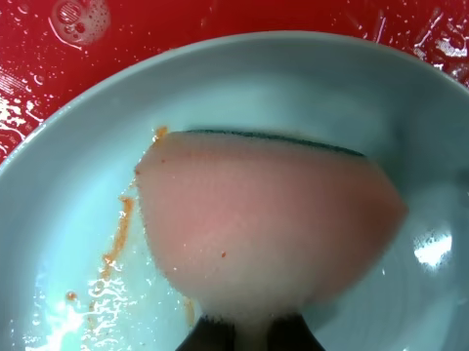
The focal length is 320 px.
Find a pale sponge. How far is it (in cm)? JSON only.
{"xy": [274, 211], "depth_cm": 7.2}
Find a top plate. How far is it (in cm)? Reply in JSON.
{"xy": [327, 88], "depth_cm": 9.0}
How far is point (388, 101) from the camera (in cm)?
9.4
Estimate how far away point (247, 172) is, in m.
0.074
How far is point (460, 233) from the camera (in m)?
0.115
